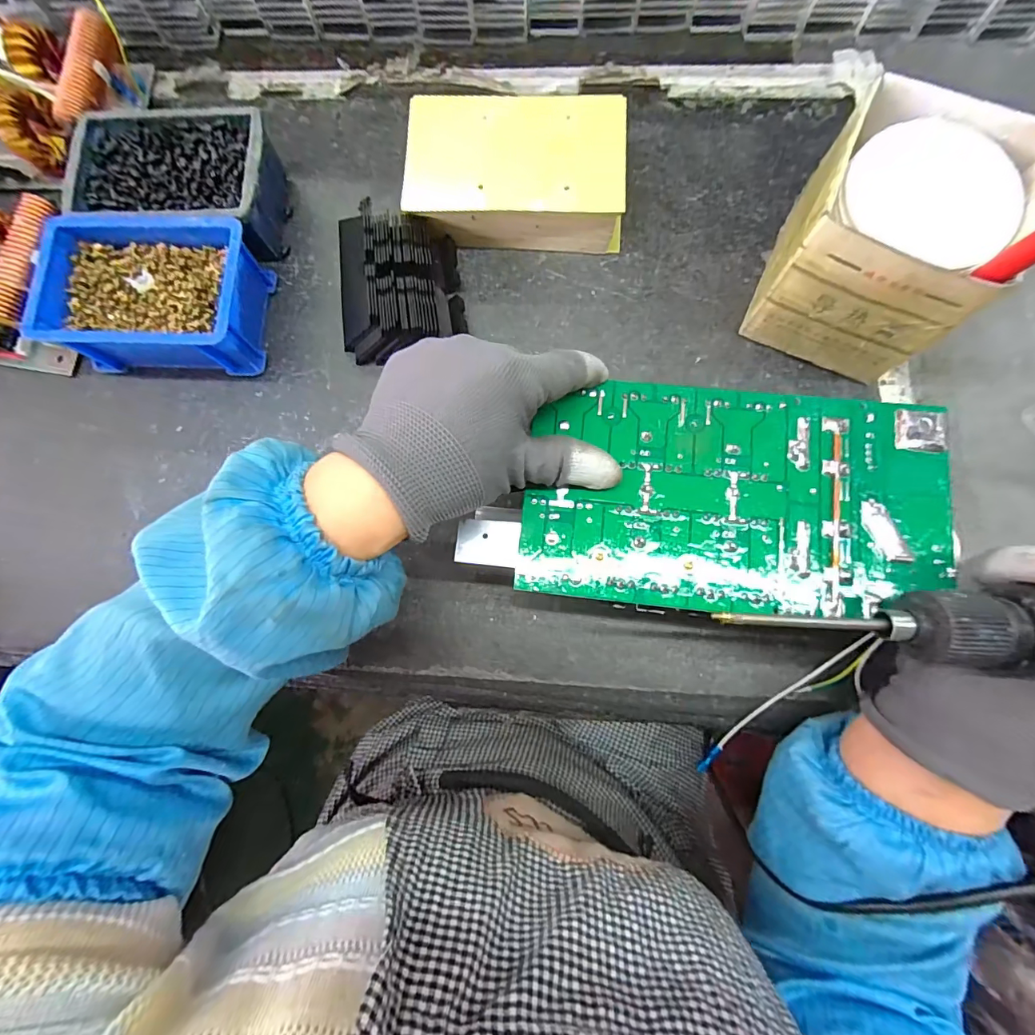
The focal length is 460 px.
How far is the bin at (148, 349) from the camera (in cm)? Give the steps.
Edge pixels: (30, 287), (275, 291)
Physical size ≈ 18.6 cm
Size in the image = √((275 − 30)² + (291 − 287)²) = 245 px
Depth = focal length × physical size ÷ size in the image = 460 × 18.6 ÷ 245 = 34.9 cm
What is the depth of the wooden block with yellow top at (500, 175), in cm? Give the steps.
Edge pixels: (403, 174), (625, 174)
Physical size ≈ 17.7 cm
Size in the image = 625 − 403 = 222 px
Depth = focal length × physical size ÷ size in the image = 460 × 17.7 ÷ 222 = 36.7 cm
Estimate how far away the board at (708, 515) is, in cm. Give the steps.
Edge pixels: (523, 501), (956, 537)
Physical size ≈ 23.6 cm
Size in the image = √((956 − 523)² + (537 − 501)²) = 434 px
Depth = focal length × physical size ÷ size in the image = 460 × 23.6 ÷ 434 = 25.0 cm
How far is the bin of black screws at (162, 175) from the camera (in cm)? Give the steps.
Edge pixels: (72, 138), (290, 195)
Physical size ≈ 18.0 cm
Size in the image = √((290 − 72)² + (195 − 138)²) = 225 px
Depth = focal length × physical size ÷ size in the image = 460 × 18.0 ÷ 225 = 36.8 cm
